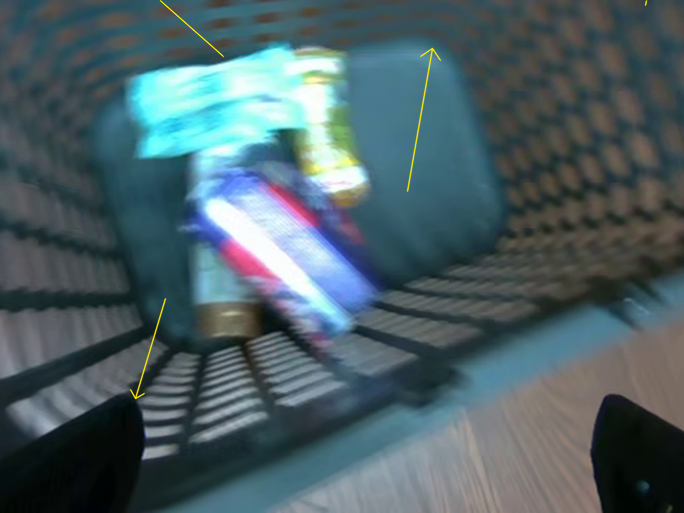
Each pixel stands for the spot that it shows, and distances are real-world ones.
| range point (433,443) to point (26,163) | 0.410 metres |
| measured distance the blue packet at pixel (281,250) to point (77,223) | 0.140 metres |
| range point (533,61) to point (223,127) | 0.271 metres |
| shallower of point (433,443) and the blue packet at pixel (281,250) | The blue packet at pixel (281,250) |
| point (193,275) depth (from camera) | 0.393 metres |
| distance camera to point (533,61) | 0.392 metres |
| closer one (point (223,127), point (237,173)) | Point (237,173) |
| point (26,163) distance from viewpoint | 0.257 metres |
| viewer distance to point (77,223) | 0.304 metres |
